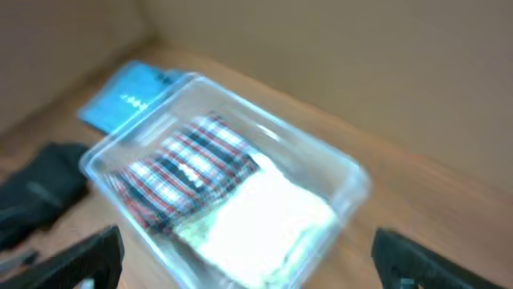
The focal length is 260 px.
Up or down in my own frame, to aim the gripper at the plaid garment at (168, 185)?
down
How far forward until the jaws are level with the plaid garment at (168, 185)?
11.4 inches
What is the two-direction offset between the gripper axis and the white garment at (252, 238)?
left: 0.2 inches / down: 9.6 inches
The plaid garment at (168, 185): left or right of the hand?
left
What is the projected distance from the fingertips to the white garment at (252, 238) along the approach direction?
9.8 inches
